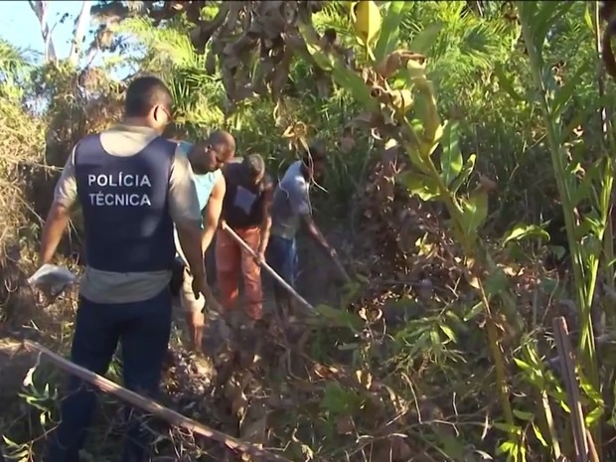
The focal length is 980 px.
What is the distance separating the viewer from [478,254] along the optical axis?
9.93 ft

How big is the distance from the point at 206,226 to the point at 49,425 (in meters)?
1.54

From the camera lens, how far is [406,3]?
2428 millimetres

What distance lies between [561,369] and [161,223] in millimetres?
1729

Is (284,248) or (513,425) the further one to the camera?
(284,248)

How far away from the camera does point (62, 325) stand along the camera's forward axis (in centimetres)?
581

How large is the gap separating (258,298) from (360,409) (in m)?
2.91

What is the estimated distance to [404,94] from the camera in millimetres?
2631

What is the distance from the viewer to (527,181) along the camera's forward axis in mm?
7090

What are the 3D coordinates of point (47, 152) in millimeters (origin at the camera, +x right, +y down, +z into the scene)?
(-2080, -626, 7812)

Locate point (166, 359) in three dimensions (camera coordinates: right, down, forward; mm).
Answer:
(-652, 590, 4512)

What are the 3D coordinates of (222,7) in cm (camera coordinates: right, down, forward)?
(-24, -63, 277)

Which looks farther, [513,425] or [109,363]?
[109,363]

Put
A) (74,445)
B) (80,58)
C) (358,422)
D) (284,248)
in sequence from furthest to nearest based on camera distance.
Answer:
1. (80,58)
2. (284,248)
3. (74,445)
4. (358,422)

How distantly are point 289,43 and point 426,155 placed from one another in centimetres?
48

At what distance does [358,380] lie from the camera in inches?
134

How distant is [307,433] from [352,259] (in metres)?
1.55

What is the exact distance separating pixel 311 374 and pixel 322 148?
325cm

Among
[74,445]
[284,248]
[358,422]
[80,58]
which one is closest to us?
[358,422]

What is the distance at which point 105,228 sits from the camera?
3934 millimetres

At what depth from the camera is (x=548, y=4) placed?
252 centimetres

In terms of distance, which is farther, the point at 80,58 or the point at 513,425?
the point at 80,58

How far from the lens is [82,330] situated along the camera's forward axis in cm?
407
